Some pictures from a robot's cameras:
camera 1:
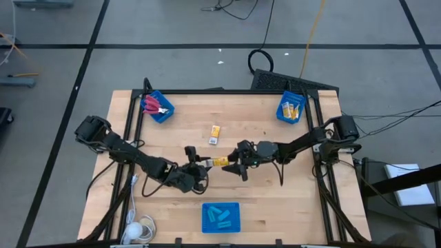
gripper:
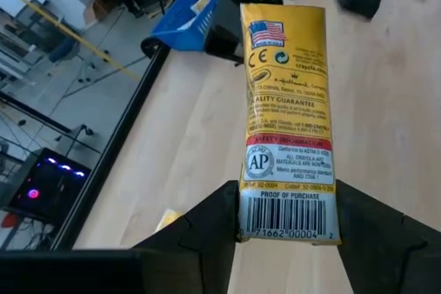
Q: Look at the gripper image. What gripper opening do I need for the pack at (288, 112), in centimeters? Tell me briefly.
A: Just about 2.6 cm.
